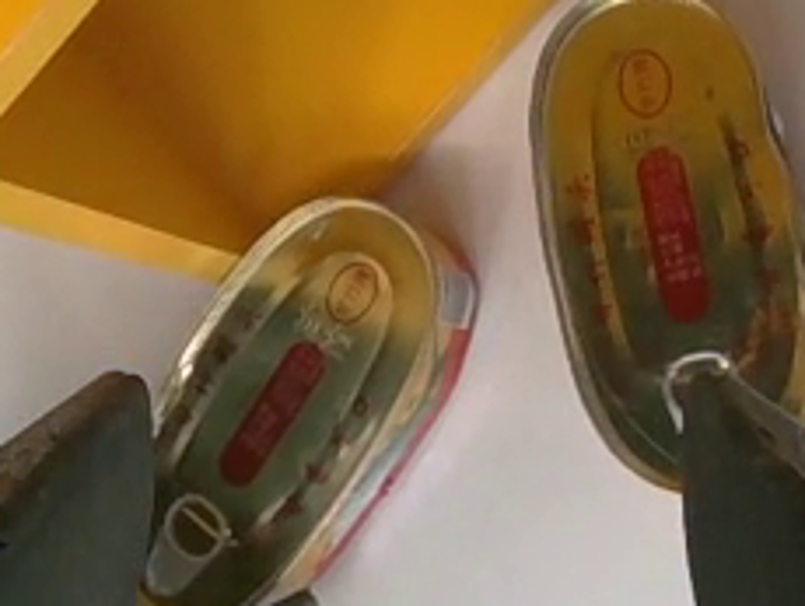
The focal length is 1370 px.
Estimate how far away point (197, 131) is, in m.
0.475
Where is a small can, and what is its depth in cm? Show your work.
Pixel: (313, 383)
Endpoints: (181, 363), (391, 483)
Size in the image = √((391 − 181)² + (483 − 363)²) = 242 px
Real size ≈ 7.6 cm
Distance from the camera = focal length × real size ÷ size in the image = 1370 × 7.6 ÷ 242 = 43.0 cm
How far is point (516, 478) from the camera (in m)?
0.429
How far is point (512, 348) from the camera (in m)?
0.437
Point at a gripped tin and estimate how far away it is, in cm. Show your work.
Pixel: (677, 246)
Endpoints: (552, 261), (797, 200)
Size in the image = √((797 − 552)² + (261 − 200)²) = 252 px
Real size ≈ 7.0 cm
Distance from the camera = focal length × real size ÷ size in the image = 1370 × 7.0 ÷ 252 = 38.1 cm
